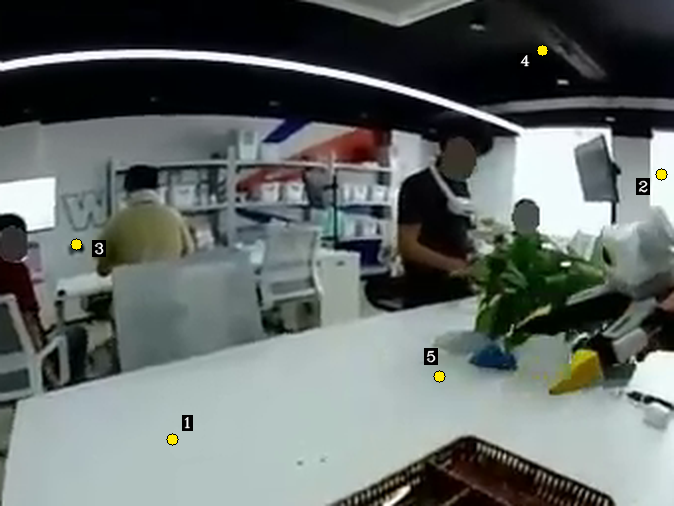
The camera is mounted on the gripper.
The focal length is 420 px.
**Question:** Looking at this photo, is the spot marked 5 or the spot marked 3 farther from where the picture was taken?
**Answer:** the spot marked 3

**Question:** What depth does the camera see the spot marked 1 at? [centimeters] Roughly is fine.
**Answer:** 63 centimeters

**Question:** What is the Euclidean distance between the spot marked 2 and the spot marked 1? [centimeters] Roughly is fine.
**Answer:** 538 centimeters

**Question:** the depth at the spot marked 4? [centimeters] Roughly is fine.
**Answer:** 326 centimeters

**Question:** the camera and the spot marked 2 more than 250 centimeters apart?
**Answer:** yep

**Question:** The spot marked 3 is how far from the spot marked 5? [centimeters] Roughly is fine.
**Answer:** 436 centimeters

